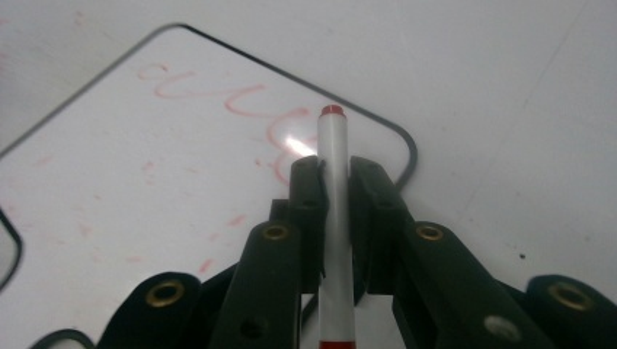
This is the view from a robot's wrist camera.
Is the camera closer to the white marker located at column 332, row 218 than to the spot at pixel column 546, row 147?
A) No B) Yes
B)
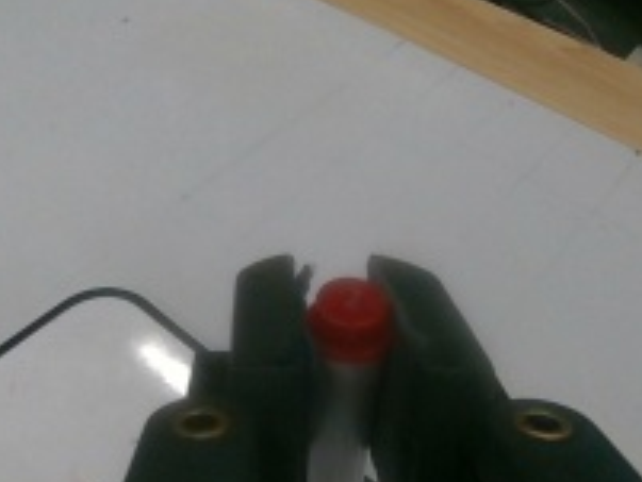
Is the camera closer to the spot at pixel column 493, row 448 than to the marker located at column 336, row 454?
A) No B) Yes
B)
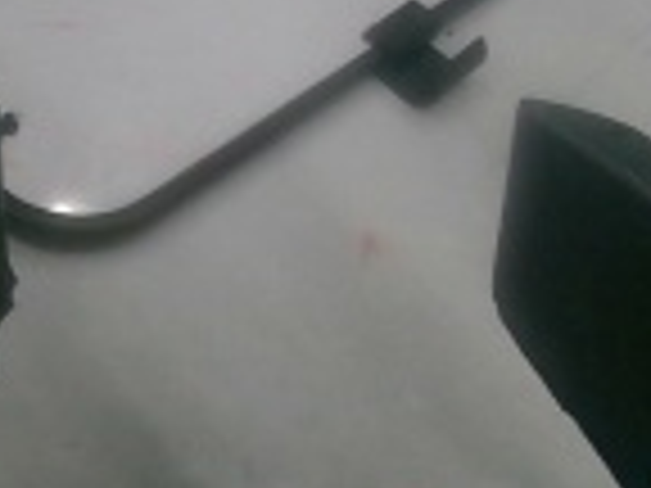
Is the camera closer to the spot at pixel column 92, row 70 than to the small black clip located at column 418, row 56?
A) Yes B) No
A)
